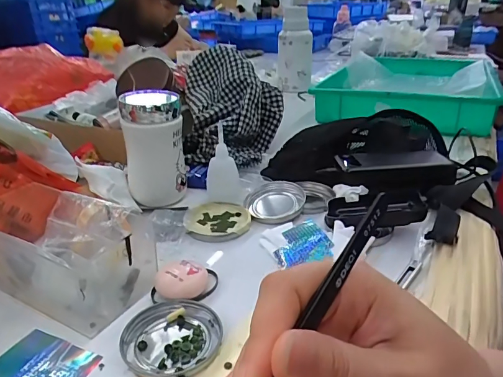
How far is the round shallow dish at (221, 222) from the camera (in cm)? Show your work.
Opposite edges: (183, 222), (251, 222)
Real size ≈ 8.3 cm
Size in the image = 251 - 183 = 68 px
Focal length ≈ 400 px
Depth = focal length * real size / size in the image = 400 * 8.3 / 68 = 48.8 cm
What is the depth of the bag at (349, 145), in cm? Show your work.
Opposite edges: (261, 173), (451, 163)
Real size ≈ 28.9 cm
Size in the image = sqrt((451 - 261)^2 + (173 - 163)^2) = 190 px
Depth = focal length * real size / size in the image = 400 * 28.9 / 190 = 60.8 cm
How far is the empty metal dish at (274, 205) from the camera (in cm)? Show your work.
Opposite edges: (244, 202), (305, 202)
Real size ≈ 7.9 cm
Size in the image = 305 - 244 = 61 px
Depth = focal length * real size / size in the image = 400 * 7.9 / 61 = 51.8 cm
